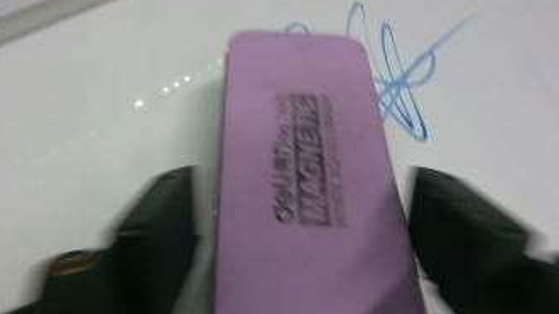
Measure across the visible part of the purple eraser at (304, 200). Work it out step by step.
Physical size ~ 4.4 cm
Edges: (220, 200), (399, 200)
Size in the image = 399 - 220 = 179 px
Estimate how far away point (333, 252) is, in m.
0.082
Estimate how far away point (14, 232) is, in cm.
11.7
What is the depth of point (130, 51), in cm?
16.3
